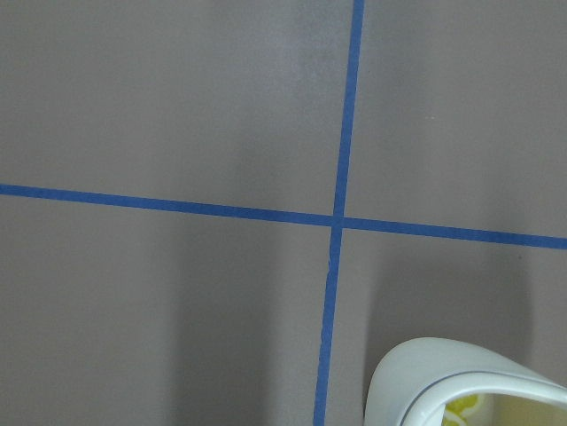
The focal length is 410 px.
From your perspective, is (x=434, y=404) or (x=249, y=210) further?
(x=249, y=210)

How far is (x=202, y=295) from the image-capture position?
1.241 feet

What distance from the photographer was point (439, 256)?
14.61 inches

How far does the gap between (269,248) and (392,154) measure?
14.3 centimetres

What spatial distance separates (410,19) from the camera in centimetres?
38.9

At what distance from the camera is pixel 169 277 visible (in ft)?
1.25

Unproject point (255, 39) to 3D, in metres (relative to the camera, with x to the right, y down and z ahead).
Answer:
(-0.028, -0.165, 0.394)

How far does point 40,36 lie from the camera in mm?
405

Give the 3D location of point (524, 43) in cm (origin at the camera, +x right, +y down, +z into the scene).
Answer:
(22.4, -15.7, 38.2)

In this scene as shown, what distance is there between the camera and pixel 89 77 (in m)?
0.40

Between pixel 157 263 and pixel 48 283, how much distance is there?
10.6cm

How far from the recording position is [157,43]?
0.40 meters

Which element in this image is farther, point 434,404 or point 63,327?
point 63,327

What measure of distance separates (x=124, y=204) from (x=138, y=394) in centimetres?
17.5

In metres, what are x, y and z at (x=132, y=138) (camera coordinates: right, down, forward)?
(-0.146, -0.070, 0.393)

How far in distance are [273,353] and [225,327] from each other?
0.163 feet

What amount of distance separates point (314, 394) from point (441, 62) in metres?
0.33

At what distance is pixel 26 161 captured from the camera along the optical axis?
39.6 cm

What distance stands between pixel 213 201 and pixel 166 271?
0.255ft

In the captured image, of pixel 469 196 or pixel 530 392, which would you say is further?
pixel 469 196

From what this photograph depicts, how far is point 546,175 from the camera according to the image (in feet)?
1.22
